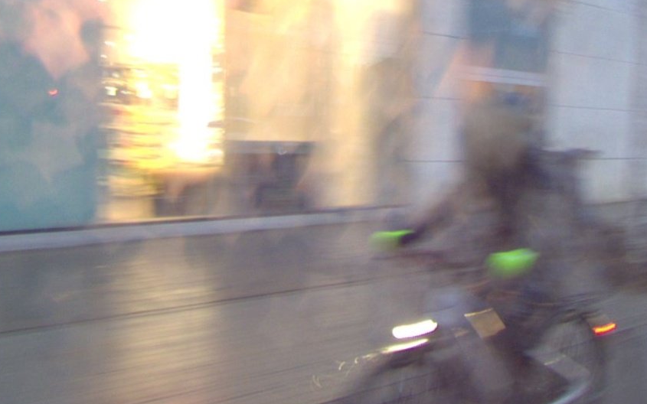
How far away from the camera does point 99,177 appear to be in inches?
323

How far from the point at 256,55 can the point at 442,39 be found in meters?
3.21

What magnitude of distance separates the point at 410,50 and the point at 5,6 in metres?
5.86

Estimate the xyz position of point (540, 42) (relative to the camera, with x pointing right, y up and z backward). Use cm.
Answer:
(372, 264, -1292)

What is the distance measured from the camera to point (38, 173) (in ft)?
25.5

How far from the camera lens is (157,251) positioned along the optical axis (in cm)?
794

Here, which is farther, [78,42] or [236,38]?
[236,38]

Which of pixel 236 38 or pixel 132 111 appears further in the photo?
pixel 236 38

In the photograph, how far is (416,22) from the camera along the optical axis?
11017mm

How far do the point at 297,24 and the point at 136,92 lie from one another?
6.05 meters

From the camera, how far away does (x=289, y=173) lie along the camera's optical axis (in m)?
14.7

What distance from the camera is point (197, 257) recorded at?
25.2ft

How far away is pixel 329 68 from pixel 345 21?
325cm

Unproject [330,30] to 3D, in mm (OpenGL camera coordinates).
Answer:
(95, 2211, -10067)

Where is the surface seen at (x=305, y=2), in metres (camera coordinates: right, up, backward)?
(-0.31, 3.38, -13.18)

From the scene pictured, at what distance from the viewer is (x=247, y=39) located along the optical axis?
928cm

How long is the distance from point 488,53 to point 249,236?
5.34 meters

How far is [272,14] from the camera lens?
14.3 metres

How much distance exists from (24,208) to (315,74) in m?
4.22

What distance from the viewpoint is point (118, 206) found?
8326 millimetres
